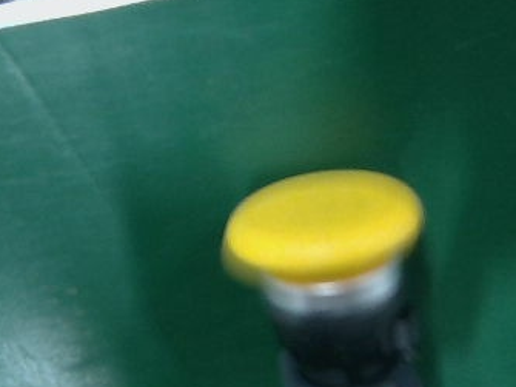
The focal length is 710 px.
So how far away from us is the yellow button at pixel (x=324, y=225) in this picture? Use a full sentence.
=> Relative to the camera, the yellow button at pixel (x=324, y=225) sits at a depth of 14.0 centimetres.
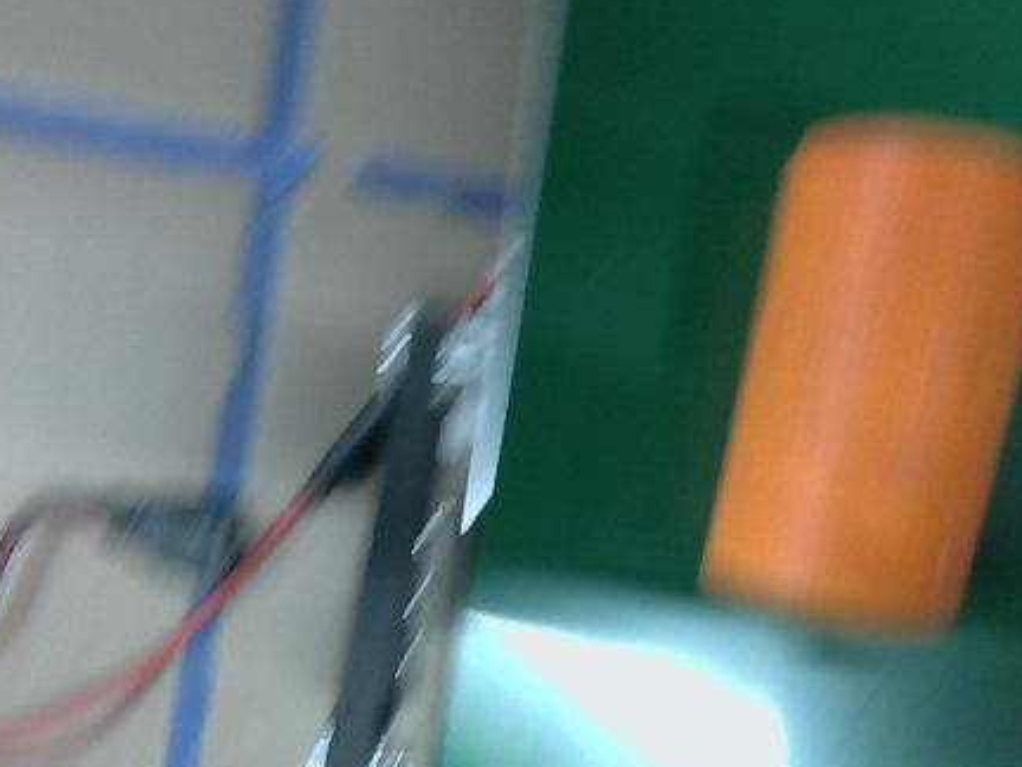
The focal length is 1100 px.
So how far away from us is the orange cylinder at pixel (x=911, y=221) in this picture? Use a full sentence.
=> Relative to the camera, the orange cylinder at pixel (x=911, y=221) sits at a depth of 18.7 centimetres.
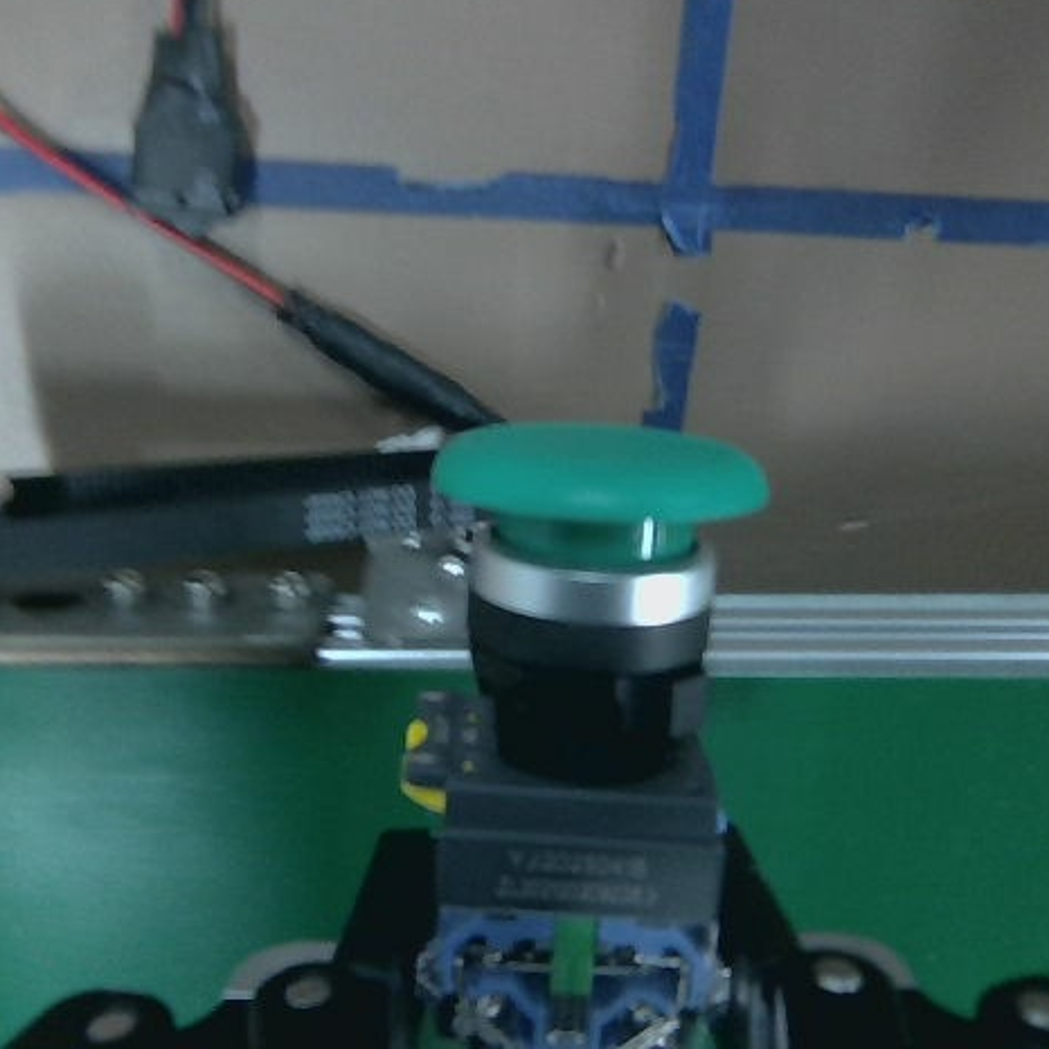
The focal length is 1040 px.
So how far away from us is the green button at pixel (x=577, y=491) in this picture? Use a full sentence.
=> Relative to the camera, the green button at pixel (x=577, y=491) sits at a depth of 12.0 centimetres.
